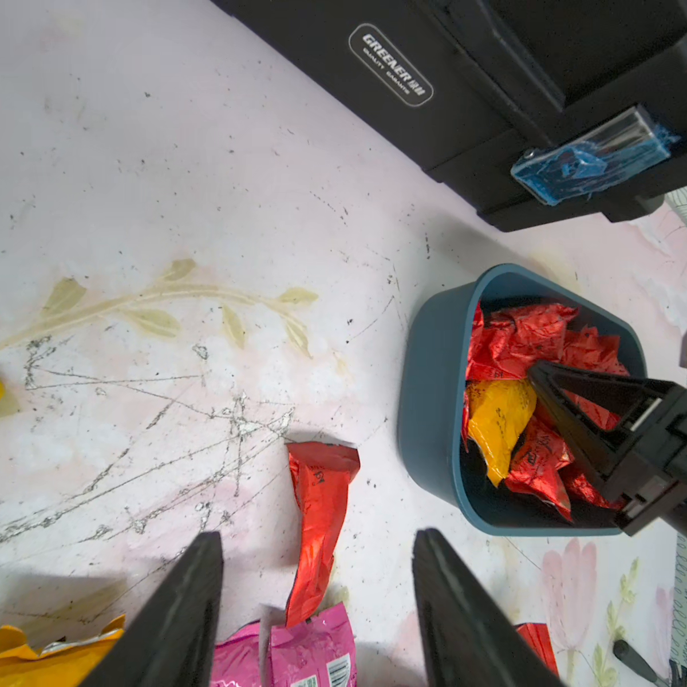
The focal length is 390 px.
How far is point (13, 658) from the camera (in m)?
0.15
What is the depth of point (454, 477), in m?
0.22
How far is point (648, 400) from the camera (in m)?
0.24
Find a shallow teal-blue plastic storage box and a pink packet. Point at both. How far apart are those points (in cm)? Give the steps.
Shallow teal-blue plastic storage box: pixel (453, 478), depth ≈ 22.6 cm
Pink packet: pixel (311, 659), depth ≈ 22.2 cm
Gap across the image ≈ 12.7 cm
Depth gap = 22.6 − 22.2 = 0.4 cm
Distance = √(gap across the image² + depth gap²) = √(12.7² + 0.4²) = 12.7 cm
